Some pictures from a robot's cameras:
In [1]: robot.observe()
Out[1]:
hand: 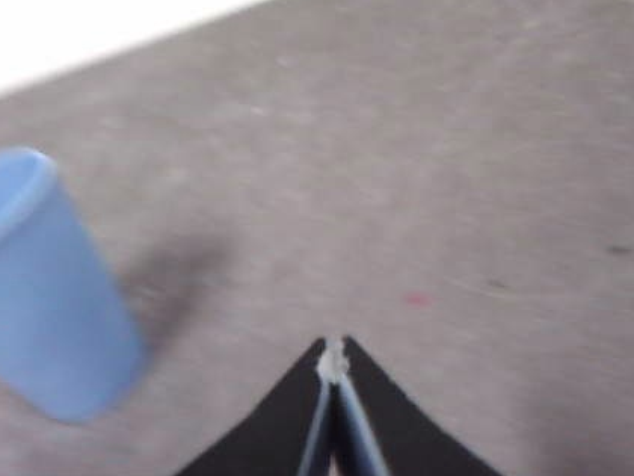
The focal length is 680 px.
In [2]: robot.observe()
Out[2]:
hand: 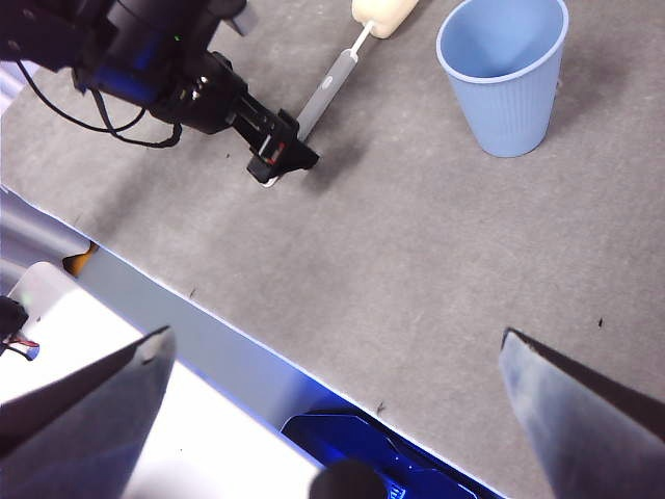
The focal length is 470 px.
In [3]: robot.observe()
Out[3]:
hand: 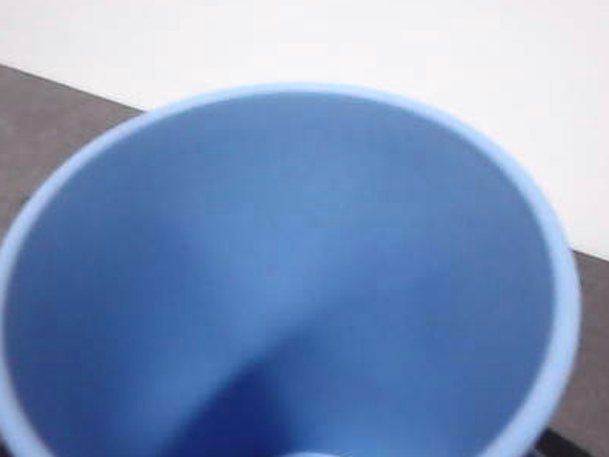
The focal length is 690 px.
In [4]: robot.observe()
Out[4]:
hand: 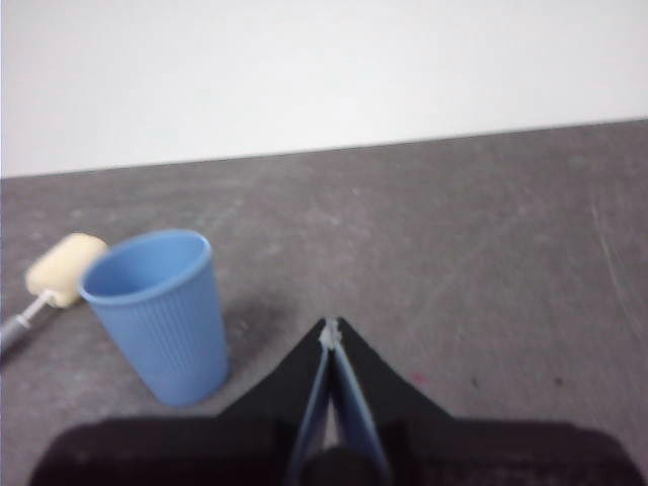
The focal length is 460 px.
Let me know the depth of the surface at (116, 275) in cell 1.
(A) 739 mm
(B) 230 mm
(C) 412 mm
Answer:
C
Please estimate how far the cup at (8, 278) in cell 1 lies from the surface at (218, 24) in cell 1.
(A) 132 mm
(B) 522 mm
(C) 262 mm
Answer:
B
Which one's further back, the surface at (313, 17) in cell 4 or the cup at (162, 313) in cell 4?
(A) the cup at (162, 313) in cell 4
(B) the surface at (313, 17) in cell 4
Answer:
B
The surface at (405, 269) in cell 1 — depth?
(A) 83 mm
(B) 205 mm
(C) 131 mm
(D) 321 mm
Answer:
D
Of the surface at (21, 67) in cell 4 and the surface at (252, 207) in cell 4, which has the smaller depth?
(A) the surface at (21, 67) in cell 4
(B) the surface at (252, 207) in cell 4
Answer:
B
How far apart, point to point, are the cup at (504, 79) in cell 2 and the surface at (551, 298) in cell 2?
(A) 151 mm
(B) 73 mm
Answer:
A
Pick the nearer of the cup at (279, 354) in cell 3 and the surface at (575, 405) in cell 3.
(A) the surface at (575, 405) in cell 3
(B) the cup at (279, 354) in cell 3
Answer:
B
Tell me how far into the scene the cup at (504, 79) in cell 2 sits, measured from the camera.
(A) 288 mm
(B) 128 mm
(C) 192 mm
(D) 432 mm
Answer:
A
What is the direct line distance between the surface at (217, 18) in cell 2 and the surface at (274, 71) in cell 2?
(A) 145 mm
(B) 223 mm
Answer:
B
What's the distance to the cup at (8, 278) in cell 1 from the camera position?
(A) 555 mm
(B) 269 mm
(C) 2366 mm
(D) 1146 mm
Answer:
B
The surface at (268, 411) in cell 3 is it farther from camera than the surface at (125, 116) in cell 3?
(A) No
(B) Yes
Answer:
A
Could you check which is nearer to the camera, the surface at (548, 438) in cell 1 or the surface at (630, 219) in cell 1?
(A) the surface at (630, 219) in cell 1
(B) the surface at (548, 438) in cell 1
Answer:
B
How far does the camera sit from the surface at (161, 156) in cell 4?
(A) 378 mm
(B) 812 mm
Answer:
B
